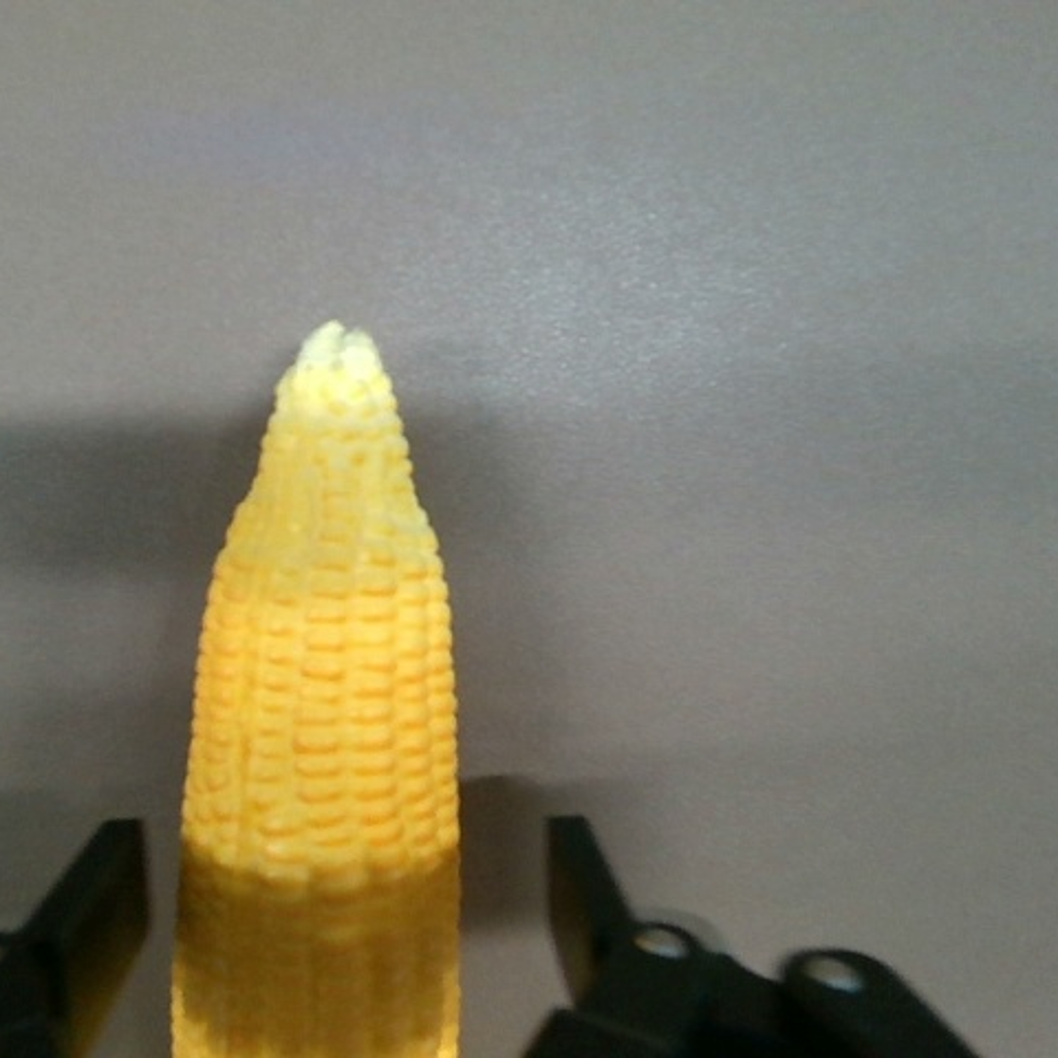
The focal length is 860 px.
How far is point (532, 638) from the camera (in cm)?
15.9
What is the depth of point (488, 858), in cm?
16.7
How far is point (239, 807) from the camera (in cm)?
12.6
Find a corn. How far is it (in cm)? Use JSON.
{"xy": [325, 704], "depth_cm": 12.5}
